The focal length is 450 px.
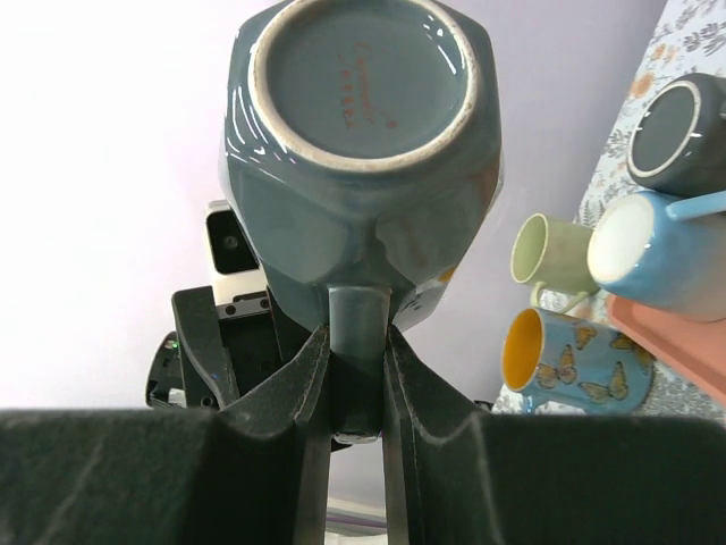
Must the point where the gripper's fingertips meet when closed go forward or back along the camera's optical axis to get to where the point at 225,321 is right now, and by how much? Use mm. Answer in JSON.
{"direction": "forward", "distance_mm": 91}

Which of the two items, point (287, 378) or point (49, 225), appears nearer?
point (287, 378)

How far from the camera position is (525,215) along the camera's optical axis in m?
0.672

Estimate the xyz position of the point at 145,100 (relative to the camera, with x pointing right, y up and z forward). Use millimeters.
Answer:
(-308, 251, 626)

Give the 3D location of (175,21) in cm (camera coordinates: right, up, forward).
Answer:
(-25.4, 34.6, 59.4)

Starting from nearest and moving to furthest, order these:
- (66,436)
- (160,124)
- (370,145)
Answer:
(66,436), (370,145), (160,124)

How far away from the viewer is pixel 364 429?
0.113m

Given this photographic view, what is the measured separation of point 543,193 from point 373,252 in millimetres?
635

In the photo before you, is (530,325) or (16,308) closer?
(530,325)

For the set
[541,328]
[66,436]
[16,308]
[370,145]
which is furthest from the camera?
[16,308]

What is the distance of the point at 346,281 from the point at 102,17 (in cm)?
69.5

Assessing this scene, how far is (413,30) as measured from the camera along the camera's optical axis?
0.093 metres

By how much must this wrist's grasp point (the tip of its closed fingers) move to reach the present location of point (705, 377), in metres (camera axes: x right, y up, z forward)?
(0.253, -0.055, 0.175)

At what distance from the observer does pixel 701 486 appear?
30 mm

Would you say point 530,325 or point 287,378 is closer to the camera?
point 287,378

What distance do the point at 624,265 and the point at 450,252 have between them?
0.287 m

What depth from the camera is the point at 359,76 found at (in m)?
0.089

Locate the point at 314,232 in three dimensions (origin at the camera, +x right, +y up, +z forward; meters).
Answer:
(-0.010, 0.010, 0.095)

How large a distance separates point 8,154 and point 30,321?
27.0cm

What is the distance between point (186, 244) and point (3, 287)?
1.044ft

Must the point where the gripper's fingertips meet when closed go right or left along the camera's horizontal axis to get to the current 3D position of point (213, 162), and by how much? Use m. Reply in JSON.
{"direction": "left", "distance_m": 0.218}

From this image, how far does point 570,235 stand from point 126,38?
632 mm

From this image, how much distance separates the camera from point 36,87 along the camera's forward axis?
621 millimetres

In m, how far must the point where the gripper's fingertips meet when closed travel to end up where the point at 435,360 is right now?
0.628

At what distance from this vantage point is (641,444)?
0.032m

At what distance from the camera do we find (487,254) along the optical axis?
69.2 cm

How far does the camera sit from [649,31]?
0.594 m
